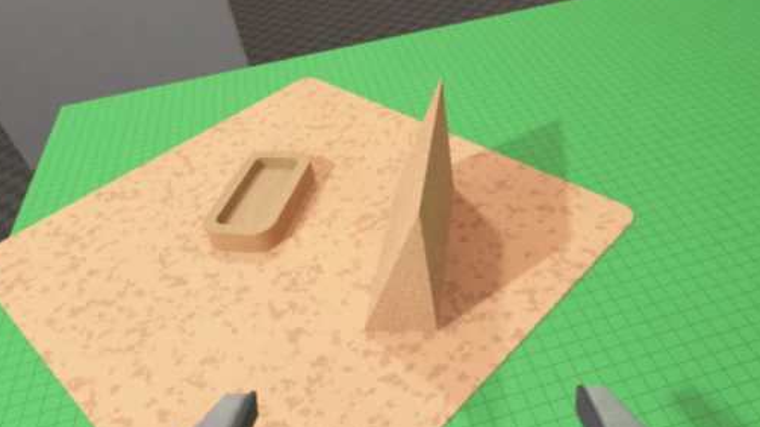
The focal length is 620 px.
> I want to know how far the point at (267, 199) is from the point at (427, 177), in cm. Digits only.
16
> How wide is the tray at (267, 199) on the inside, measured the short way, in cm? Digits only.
3
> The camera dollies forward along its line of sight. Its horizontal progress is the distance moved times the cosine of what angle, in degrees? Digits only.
40
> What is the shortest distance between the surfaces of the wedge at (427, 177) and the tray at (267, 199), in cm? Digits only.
6
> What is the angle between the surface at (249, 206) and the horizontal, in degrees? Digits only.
0
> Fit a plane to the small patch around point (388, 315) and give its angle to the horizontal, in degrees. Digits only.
90
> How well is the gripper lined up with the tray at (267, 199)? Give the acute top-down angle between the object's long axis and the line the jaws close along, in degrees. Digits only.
77
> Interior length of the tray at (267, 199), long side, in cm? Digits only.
7
